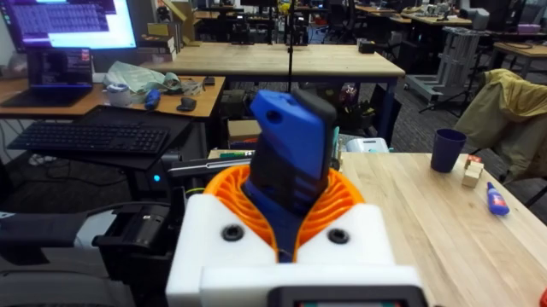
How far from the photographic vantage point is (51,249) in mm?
346

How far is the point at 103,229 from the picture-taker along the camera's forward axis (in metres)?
0.348

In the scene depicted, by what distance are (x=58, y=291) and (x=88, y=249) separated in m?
0.104

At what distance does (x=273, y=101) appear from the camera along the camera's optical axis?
0.349 ft

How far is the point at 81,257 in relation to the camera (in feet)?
1.138

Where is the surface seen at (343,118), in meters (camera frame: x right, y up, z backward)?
(0.456, 0.215, -2.164)

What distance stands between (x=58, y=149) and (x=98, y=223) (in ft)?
2.325

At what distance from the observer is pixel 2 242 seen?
13.64 inches

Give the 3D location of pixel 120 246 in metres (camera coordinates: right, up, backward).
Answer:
(-0.162, -0.102, -0.324)

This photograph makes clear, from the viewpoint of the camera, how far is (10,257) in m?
0.357

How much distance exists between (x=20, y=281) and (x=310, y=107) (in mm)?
453

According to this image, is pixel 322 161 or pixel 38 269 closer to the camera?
pixel 322 161

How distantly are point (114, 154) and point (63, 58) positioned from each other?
83.1cm

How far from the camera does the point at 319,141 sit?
0.105 m

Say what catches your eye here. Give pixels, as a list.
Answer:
- lit monitor (69,24)
- keyboard (85,136)

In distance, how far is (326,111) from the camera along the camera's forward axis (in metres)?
0.106
